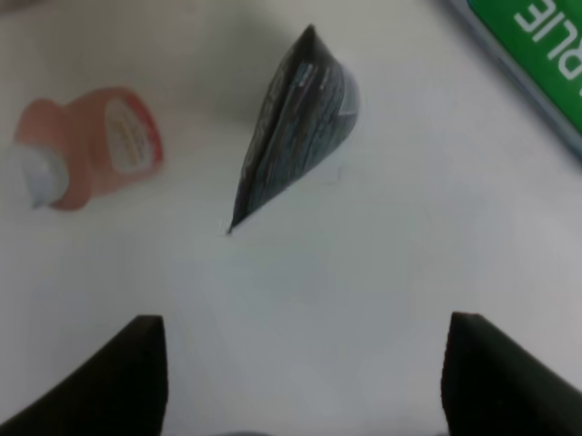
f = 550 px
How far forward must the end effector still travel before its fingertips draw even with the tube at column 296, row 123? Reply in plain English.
Along where the gripper points, the separation between its tips and the tube at column 296, row 123 is 11.3 centimeters.
